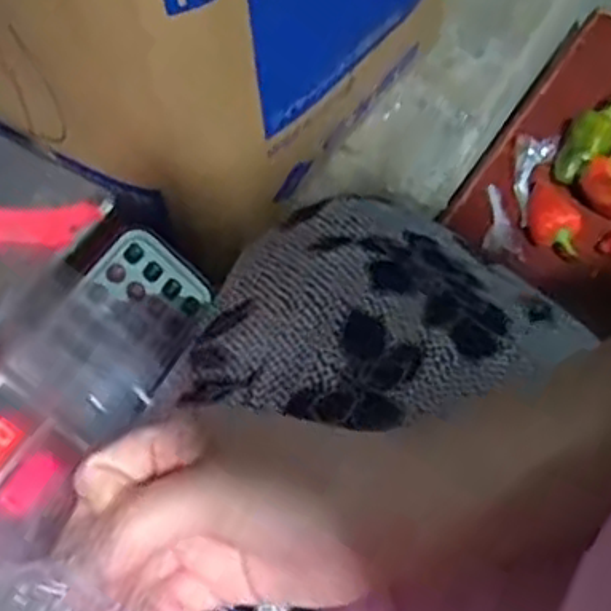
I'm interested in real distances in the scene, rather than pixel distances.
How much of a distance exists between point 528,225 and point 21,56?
1.333ft

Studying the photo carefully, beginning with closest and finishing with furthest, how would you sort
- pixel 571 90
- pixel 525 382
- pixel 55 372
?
pixel 525 382 → pixel 55 372 → pixel 571 90

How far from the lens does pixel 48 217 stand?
0.62 metres

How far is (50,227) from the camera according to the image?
0.61m

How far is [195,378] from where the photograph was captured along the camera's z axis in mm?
516

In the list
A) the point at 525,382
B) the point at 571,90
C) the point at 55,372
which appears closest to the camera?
the point at 525,382

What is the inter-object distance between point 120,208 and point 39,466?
179 mm

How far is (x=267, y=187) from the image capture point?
0.68 m

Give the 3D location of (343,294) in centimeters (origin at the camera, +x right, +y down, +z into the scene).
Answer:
(2.1, -0.7, 50.2)

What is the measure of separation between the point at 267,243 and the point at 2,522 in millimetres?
236

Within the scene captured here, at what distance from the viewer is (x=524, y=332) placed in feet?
1.65

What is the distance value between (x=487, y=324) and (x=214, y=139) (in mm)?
230

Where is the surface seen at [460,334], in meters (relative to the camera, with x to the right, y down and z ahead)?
(0.082, 0.014, 0.492)

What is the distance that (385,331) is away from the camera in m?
0.49

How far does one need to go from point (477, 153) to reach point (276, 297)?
1.235ft

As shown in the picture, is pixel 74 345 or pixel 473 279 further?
pixel 74 345

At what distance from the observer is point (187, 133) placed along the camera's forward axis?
0.60 metres

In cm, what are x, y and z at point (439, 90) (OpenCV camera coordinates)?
(12.3, -19.7, 83.8)

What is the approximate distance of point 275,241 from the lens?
0.56m

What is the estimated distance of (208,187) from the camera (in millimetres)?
641

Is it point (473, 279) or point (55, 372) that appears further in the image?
point (55, 372)

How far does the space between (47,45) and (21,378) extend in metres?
0.21

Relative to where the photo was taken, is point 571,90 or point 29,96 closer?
point 29,96
